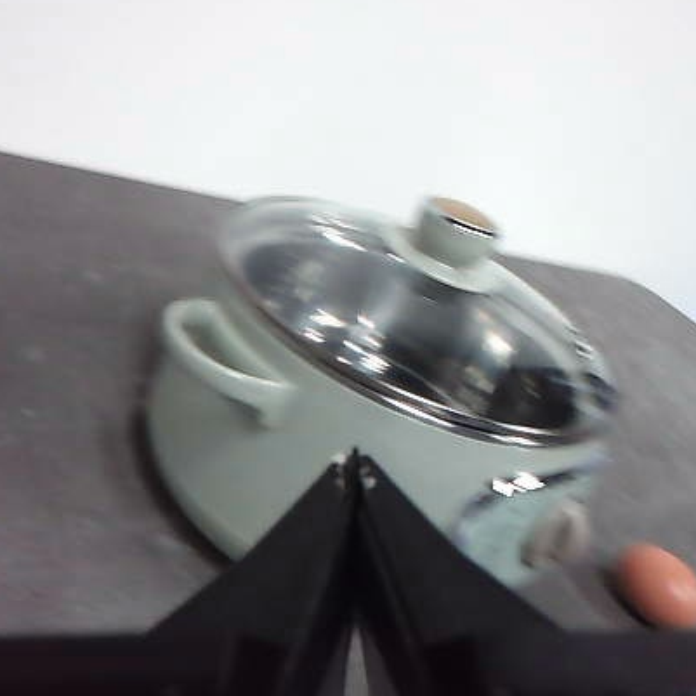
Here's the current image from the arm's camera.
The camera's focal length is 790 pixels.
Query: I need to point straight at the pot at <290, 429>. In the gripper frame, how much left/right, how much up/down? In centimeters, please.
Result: 2.7 centimeters left; 9.4 centimeters down
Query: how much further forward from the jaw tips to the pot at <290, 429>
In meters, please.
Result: 0.194 meters
